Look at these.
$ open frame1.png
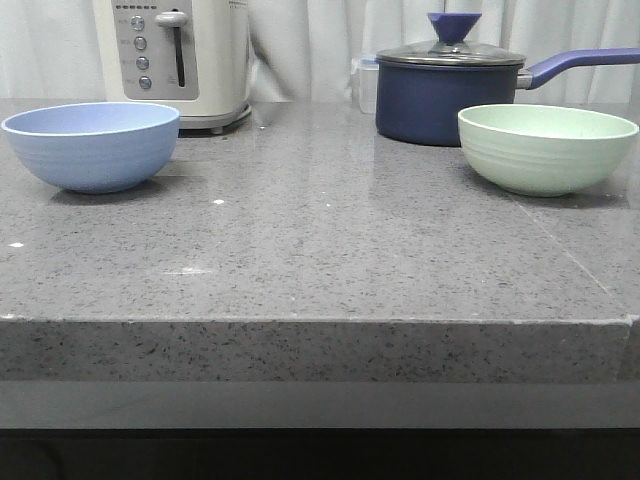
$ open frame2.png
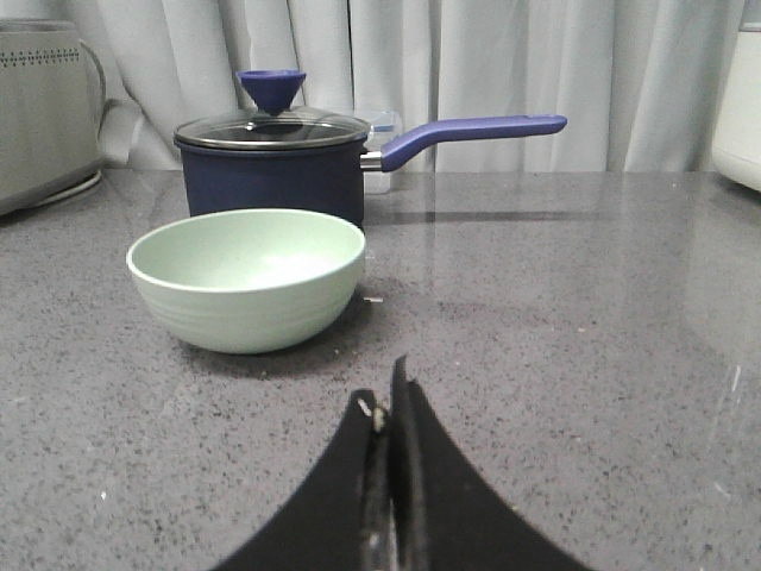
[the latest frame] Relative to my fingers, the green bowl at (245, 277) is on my left.
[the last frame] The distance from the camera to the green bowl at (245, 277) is 15.7 inches.
